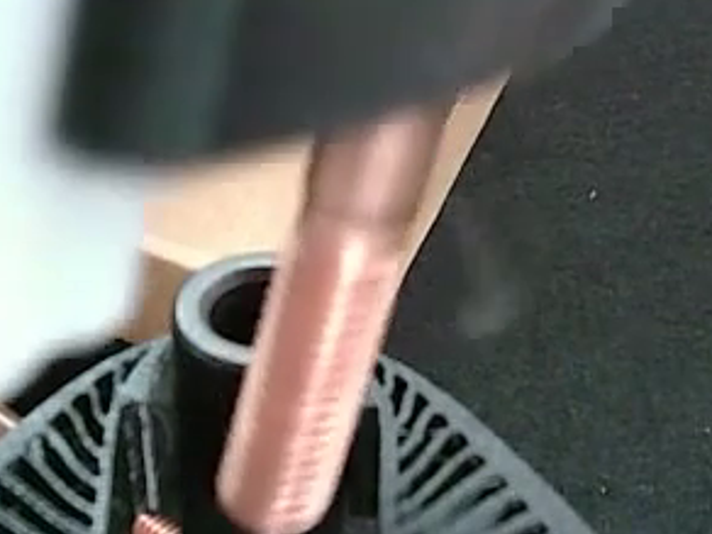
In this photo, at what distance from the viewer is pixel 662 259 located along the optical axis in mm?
281

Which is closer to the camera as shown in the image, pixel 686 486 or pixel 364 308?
pixel 364 308

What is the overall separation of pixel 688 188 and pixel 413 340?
0.297 feet

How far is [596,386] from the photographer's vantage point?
0.843 ft

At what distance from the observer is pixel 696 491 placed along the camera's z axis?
24.2cm

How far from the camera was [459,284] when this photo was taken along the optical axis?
274 mm

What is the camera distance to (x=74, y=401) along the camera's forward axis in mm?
115

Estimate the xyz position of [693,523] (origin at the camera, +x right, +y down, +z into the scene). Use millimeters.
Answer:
(71, 53, 237)

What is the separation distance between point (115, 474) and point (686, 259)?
0.21 metres

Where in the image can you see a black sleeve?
(230, 352)

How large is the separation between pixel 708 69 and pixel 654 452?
132 mm

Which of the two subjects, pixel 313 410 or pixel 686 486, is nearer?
pixel 313 410

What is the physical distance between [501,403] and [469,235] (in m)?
0.05

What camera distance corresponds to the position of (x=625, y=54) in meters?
0.33

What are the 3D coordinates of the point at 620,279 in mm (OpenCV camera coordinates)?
(66, 3, 277)

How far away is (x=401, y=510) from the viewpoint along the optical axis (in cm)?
10.4

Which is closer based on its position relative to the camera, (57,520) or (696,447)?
(57,520)

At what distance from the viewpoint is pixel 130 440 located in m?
0.11
